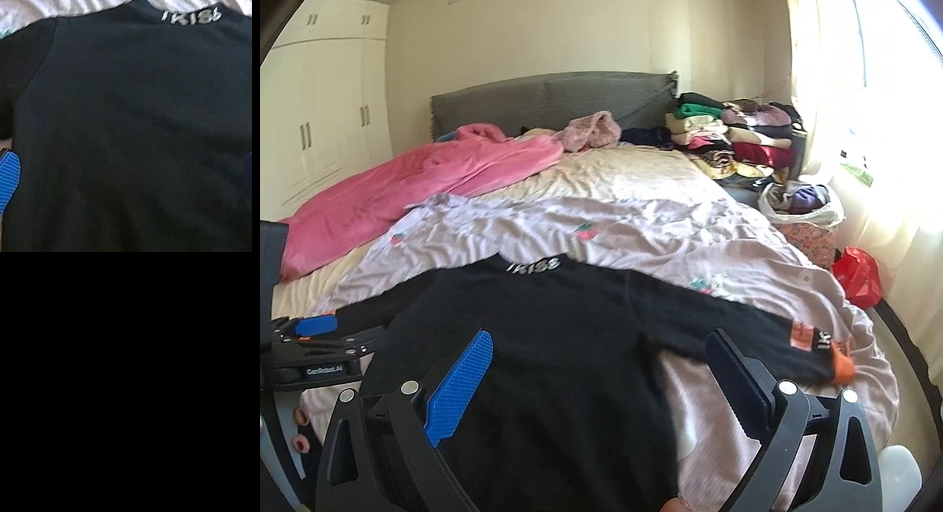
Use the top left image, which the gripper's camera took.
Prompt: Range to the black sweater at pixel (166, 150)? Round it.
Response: approximately 26 cm

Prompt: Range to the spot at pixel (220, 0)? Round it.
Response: approximately 42 cm

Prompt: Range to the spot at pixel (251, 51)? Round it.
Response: approximately 34 cm

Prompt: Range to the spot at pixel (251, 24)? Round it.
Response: approximately 37 cm

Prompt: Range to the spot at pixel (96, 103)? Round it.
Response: approximately 29 cm

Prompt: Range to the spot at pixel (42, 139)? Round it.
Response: approximately 25 cm

